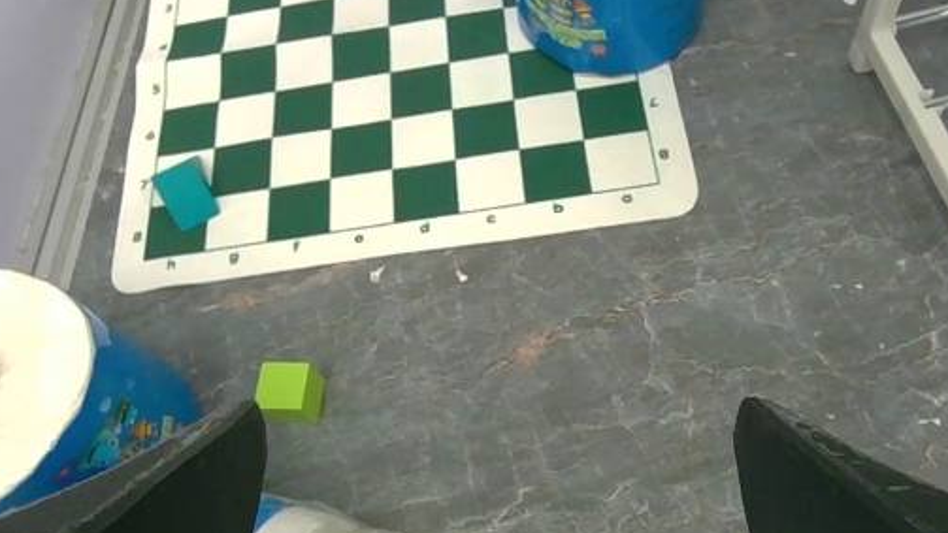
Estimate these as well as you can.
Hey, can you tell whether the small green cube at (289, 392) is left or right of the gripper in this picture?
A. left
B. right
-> A
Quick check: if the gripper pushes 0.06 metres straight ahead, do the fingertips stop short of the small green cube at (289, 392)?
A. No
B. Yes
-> B
